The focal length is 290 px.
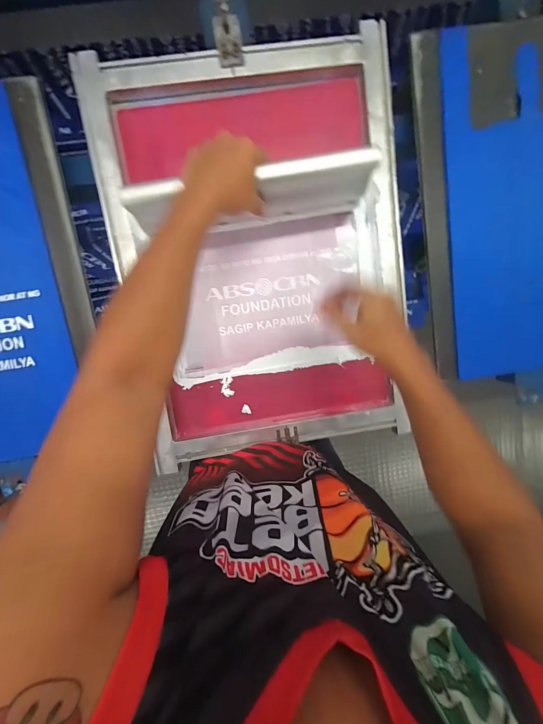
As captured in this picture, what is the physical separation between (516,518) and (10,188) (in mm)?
855

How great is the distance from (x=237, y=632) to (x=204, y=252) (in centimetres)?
49.3

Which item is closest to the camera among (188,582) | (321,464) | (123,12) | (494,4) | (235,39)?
(188,582)

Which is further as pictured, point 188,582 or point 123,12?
point 123,12

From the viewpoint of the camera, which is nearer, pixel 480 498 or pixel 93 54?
pixel 480 498

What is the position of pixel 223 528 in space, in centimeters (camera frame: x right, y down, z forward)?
(-4.0, 13.8, 24.3)

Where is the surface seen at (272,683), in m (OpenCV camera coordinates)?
(0.001, 0.170, 0.155)

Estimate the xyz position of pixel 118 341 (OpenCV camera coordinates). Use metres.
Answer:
(-0.135, -0.019, 0.258)

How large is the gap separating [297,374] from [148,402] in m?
0.32

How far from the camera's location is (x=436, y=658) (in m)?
0.18

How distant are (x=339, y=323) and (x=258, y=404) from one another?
0.819ft

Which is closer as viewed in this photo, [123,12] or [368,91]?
[368,91]

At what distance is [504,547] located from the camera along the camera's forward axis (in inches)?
10.31

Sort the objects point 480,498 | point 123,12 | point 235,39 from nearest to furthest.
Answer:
point 480,498, point 235,39, point 123,12

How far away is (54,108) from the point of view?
30.82 inches

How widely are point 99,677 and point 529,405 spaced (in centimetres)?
77.1

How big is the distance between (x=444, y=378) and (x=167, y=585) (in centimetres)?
55.3

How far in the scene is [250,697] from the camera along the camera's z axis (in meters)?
0.15

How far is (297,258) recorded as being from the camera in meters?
0.52

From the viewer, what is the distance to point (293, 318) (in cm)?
52.9

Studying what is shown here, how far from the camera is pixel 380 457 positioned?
1.46 meters

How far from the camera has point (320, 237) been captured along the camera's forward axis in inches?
20.36

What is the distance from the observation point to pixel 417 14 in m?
0.75
